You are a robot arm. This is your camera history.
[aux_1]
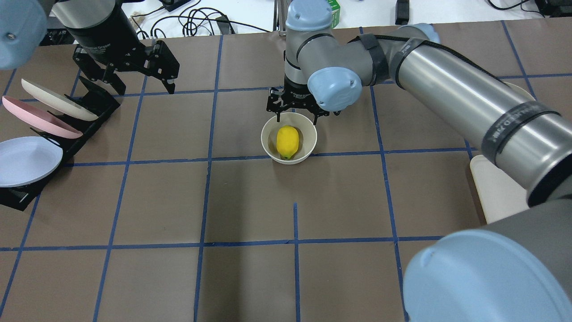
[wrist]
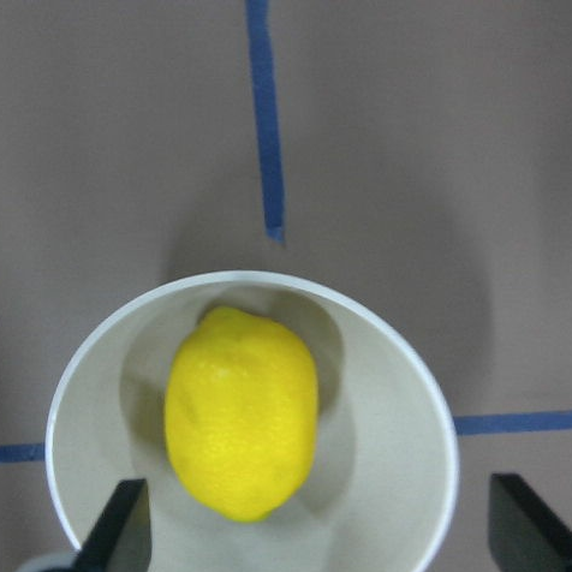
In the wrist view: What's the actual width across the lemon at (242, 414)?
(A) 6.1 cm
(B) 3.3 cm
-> (A) 6.1 cm
